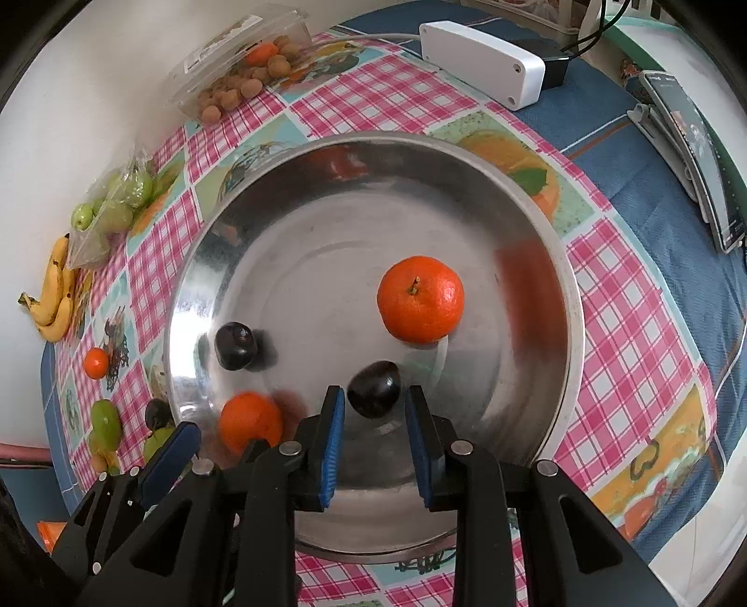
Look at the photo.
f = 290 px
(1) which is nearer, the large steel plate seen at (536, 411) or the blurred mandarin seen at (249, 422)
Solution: the large steel plate
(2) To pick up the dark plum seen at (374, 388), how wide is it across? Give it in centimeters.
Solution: 2.4 centimeters
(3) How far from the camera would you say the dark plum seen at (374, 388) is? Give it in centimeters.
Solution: 11.2 centimeters
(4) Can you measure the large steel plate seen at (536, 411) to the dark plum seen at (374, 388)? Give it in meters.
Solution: 0.073 meters
